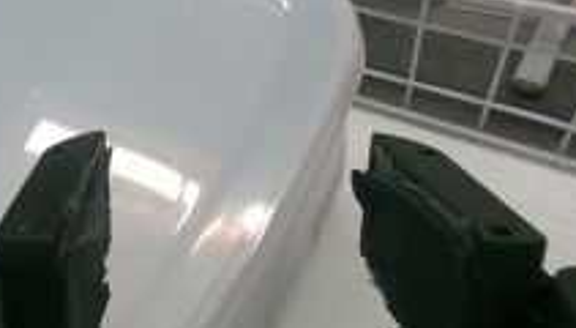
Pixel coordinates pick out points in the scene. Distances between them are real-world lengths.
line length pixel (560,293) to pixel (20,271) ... 2.4in
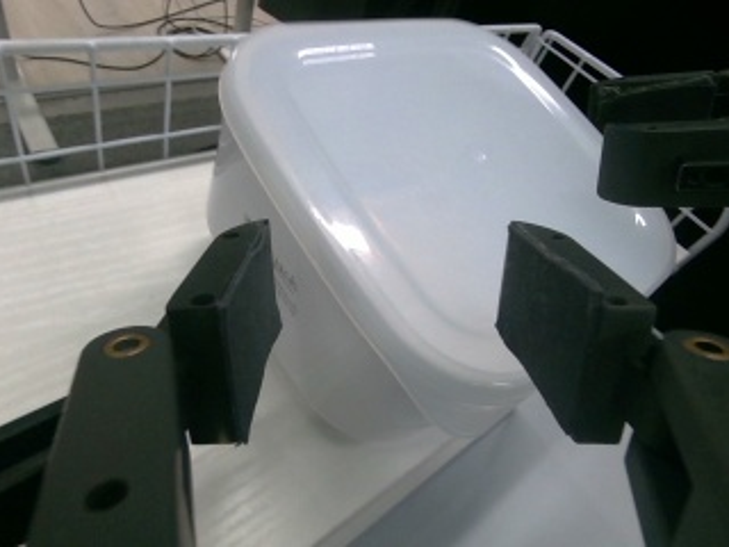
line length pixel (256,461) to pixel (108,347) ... 10.5in
